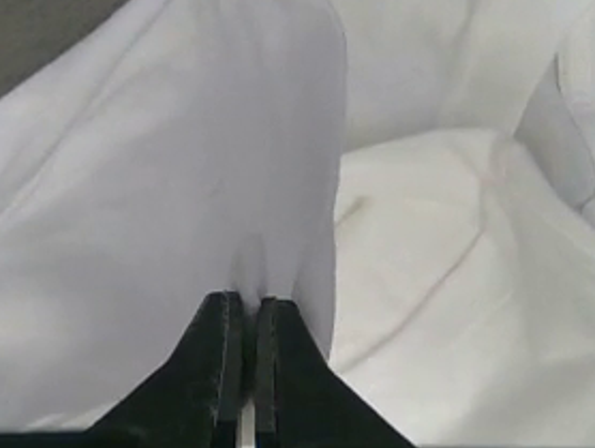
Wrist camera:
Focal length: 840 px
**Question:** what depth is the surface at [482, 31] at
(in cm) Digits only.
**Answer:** 26.2

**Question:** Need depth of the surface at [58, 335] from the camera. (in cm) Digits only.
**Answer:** 29.7

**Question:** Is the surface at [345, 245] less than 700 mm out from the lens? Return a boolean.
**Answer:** True

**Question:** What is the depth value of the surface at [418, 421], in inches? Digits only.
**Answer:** 11.2

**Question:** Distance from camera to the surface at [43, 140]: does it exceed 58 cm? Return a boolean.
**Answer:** False

